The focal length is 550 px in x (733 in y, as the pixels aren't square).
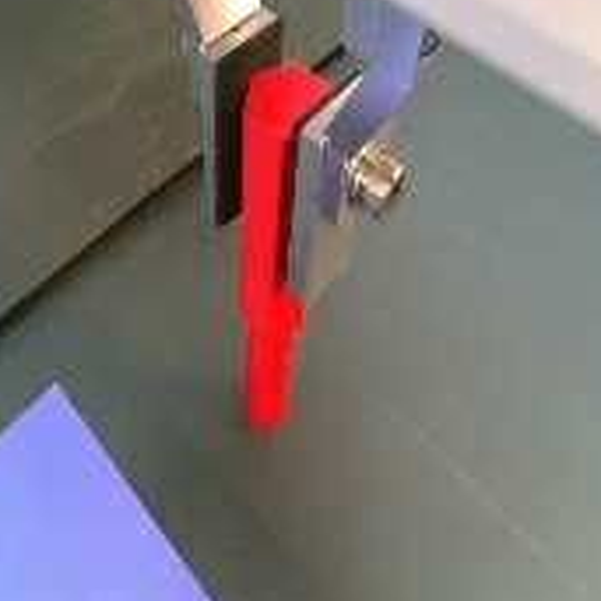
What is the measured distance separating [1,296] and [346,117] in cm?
15.7

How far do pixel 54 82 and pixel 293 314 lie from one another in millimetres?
134

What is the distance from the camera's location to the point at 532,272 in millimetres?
248

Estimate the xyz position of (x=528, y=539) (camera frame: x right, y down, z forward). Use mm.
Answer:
(75, 59, 187)

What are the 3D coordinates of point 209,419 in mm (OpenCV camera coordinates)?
(-34, 33, 201)

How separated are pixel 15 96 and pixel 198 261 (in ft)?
0.294

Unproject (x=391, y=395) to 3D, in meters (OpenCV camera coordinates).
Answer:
(0.034, 0.027, 0.212)

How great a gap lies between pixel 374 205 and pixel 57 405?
0.088 meters

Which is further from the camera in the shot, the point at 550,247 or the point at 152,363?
the point at 550,247

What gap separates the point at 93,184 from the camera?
232mm

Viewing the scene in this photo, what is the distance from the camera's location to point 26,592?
0.373 feet

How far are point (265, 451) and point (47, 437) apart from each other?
0.083 meters

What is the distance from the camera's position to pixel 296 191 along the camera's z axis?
0.430 ft

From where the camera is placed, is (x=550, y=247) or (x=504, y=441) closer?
(x=504, y=441)

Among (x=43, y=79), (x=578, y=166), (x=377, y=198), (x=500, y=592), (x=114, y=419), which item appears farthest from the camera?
(x=578, y=166)

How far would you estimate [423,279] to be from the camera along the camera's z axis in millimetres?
243

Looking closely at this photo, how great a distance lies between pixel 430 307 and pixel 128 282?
0.420 feet

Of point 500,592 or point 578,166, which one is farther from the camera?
point 578,166

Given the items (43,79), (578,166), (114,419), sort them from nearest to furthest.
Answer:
(114,419)
(43,79)
(578,166)

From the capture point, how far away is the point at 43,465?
0.423ft

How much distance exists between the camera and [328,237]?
0.141 m

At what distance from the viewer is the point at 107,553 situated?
0.392 ft

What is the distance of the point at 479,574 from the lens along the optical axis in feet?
0.589
